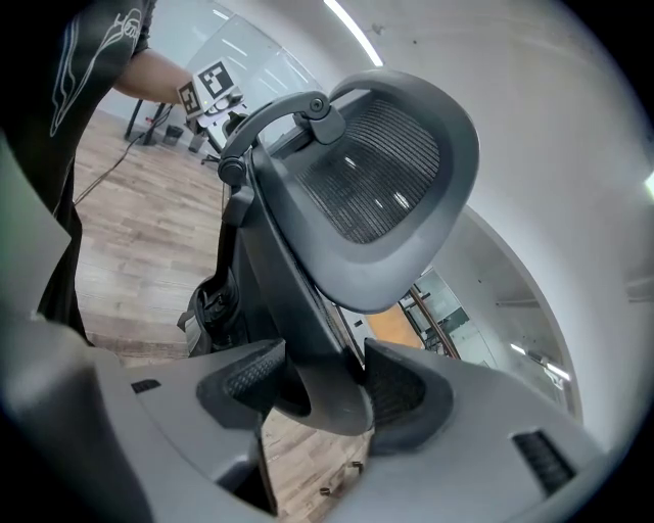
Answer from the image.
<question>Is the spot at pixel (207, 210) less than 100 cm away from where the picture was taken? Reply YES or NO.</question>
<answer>NO</answer>
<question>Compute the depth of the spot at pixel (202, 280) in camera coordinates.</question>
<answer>approximately 42.4 in</answer>
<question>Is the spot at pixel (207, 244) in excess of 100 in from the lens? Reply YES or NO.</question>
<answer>NO</answer>
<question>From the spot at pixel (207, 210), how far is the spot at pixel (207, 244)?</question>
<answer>approximately 23.7 in</answer>
